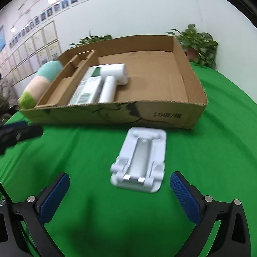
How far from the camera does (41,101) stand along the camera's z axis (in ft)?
0.827

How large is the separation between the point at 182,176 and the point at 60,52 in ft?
5.983

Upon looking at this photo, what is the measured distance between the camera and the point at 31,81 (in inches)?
9.61

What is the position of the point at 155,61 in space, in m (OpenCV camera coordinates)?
(0.094, -0.222, 0.352)

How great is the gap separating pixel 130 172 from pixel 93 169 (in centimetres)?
6.9

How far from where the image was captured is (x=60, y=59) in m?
0.409

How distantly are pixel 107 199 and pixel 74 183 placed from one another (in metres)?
0.061

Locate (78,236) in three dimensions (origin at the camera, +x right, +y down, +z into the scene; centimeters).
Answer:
(-6.0, 13.7, 9.7)

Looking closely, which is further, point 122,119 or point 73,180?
point 122,119

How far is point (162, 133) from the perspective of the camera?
0.655 ft

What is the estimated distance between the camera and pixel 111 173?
169mm

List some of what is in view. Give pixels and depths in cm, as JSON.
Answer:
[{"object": "white phone stand", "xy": [140, 160], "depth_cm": 15.3}]

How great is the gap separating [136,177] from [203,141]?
0.145m

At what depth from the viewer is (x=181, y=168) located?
0.524 feet

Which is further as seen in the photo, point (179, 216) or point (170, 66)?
point (170, 66)

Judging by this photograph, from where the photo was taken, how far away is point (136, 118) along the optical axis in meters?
0.214

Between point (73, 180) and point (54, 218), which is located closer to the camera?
point (54, 218)

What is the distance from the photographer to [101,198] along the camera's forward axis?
14.1cm
